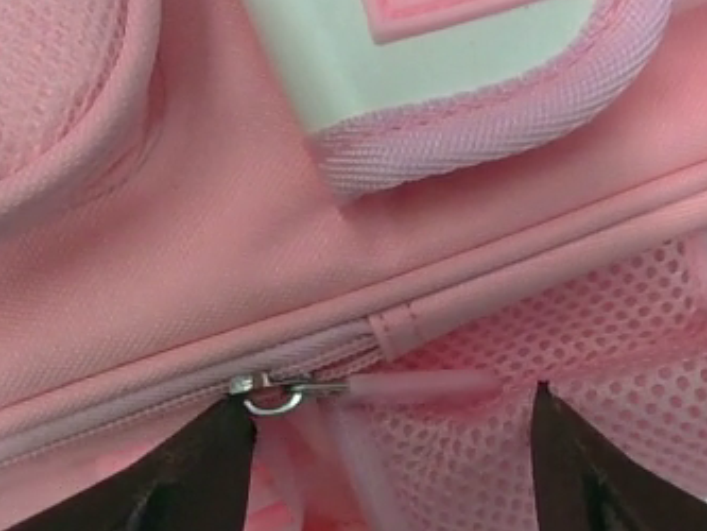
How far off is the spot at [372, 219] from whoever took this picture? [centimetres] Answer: ~13.4 centimetres
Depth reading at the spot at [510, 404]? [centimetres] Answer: ~14.8 centimetres
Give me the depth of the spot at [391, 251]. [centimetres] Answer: ~13.4 centimetres
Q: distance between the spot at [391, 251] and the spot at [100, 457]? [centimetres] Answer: ~6.4 centimetres
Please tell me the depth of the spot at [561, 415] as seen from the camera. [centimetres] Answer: ~12.8 centimetres
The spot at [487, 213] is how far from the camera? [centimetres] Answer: ~13.4 centimetres
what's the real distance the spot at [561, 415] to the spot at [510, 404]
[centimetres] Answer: ~2.1 centimetres
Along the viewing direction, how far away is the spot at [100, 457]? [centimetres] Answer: ~14.9 centimetres
